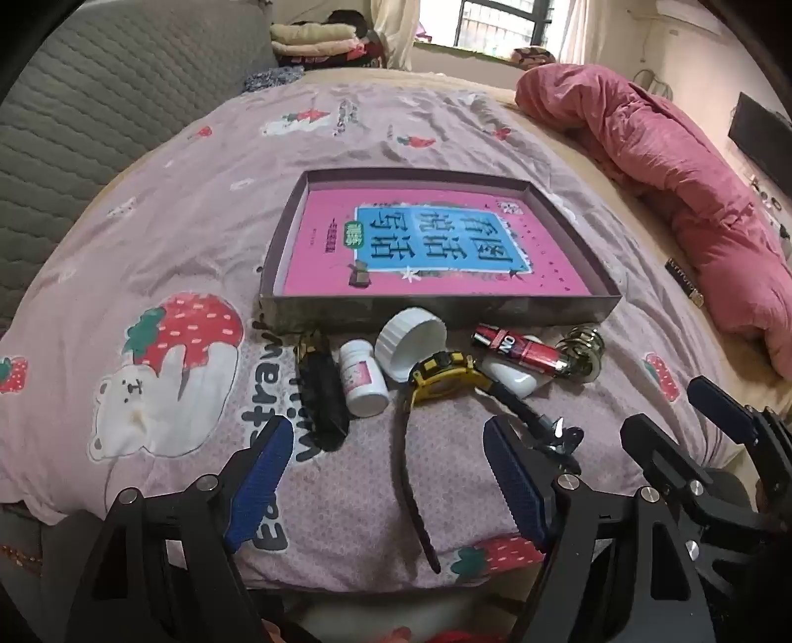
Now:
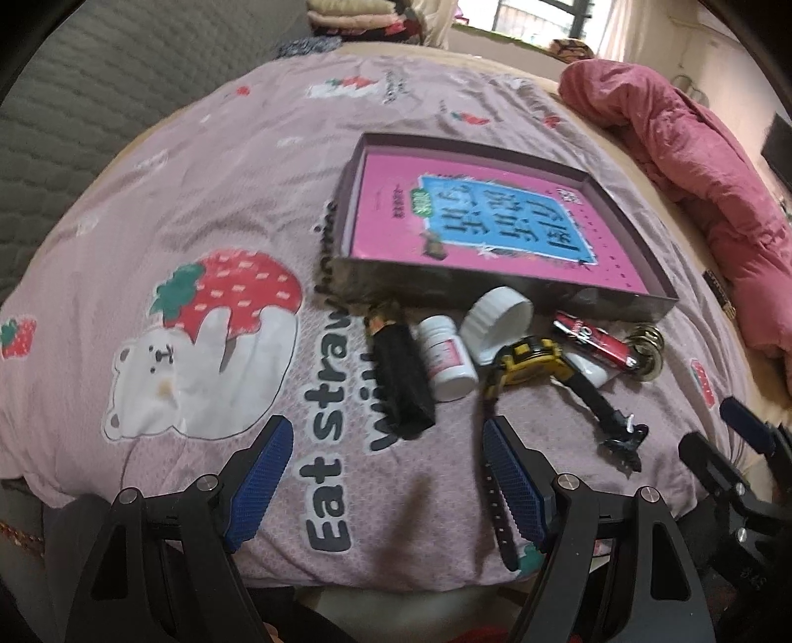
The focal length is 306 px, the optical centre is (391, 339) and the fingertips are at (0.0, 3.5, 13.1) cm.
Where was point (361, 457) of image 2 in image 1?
[288, 468]
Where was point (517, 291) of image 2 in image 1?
[427, 310]
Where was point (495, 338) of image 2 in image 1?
[411, 356]
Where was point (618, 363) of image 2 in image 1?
[546, 368]
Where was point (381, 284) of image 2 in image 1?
[306, 316]
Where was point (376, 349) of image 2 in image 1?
[302, 374]
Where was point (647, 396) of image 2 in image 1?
[591, 397]
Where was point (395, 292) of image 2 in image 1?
[320, 322]
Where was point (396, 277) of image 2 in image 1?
[320, 309]
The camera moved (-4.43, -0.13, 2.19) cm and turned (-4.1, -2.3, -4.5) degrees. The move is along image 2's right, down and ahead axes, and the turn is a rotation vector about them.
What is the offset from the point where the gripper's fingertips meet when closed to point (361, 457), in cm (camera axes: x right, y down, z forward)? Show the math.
Match in image 1: (288, 468)
Lens distortion: too large to triangulate
Estimated depth ≈ 15.1 cm
Right of the camera ≈ -1.6 cm
Down from the camera ≈ 6.2 cm
From the fingertips = (right, down, depth) - fingertips = (-1.6, 6.2, 15.1) - (0.0, 3.5, 13.1) = (-1.6, 2.7, 2.0) cm
Between the fingers? no
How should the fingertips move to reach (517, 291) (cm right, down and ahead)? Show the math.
Match in image 1: (427, 310)
Lens distortion: too large to triangulate
Estimated depth ≈ 18.6 cm
Right of the camera ≈ 8.2 cm
Down from the camera ≈ -3.1 cm
From the fingertips = (right, down, depth) - fingertips = (8.2, -3.1, 18.6) - (0.0, 3.5, 13.1) = (8.2, -6.6, 5.5) cm
Between the fingers? no
